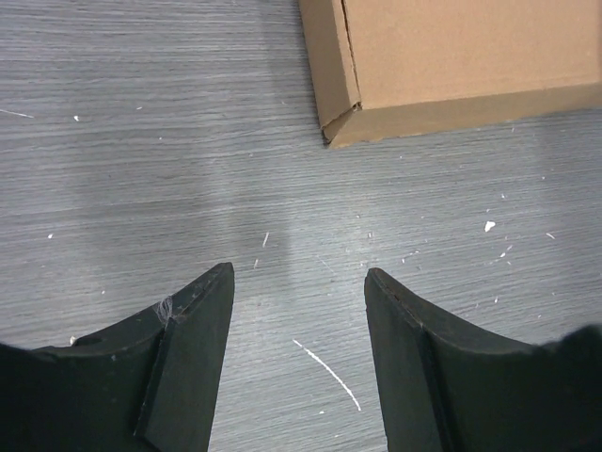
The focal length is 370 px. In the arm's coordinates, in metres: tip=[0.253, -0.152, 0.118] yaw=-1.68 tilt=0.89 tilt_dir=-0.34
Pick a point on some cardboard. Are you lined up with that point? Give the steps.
Cardboard: pixel (402, 68)
Spot straight below the gripper: (255, 249)
Error right in the picture ≈ 0.071 m
Error up in the picture ≈ 0.105 m
Picture right, in the arm's axes = (cos(yaw), sin(yaw)) = (cos(-1.68), sin(-1.68)) = (-0.109, -0.994)
Picture up, in the arm's axes = (-sin(yaw), cos(yaw)) = (0.994, -0.109)
Move = error right × picture right + error up × picture up = 0.071 × (-0.109, -0.994) + 0.105 × (0.994, -0.109) = (0.097, -0.082) m
New position = tip + move = (0.253, -0.152) + (0.097, -0.082) = (0.350, -0.234) m
Length of the move = √(0.097² + (-0.082)²) = 0.127 m
Lined up (within 0.02 m)? 0.127 ≥ 0.02, so no
